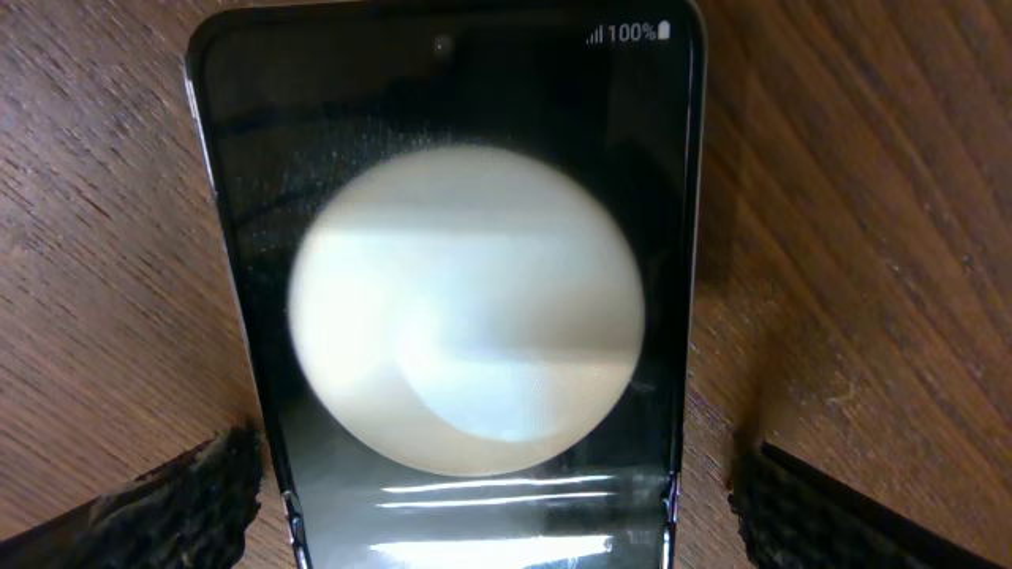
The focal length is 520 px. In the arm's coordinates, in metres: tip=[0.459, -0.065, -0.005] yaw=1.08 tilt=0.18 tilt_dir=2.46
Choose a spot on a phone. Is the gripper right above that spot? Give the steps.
Phone: pixel (350, 94)
Spot straight below the gripper: (501, 467)
Offset right in the picture: about -0.022 m
Offset up in the picture: about 0.064 m
Picture right, in the arm's axes = (cos(yaw), sin(yaw)) = (cos(1.08), sin(1.08)) = (0.471, 0.882)
Picture up, in the arm's axes = (-sin(yaw), cos(yaw)) = (-0.882, 0.471)
Move = offset right * picture right + offset up * picture up = -0.022 * (0.471, 0.882) + 0.064 * (-0.882, 0.471) = (-0.067, 0.011) m
Target = tip + move = (0.459, -0.065) + (-0.067, 0.011) = (0.392, -0.054) m
Length of the move = sqrt((-0.067)^2 + 0.011^2) = 0.068 m
Lined up (within 0.02 m)? 0.068 >= 0.02, so no
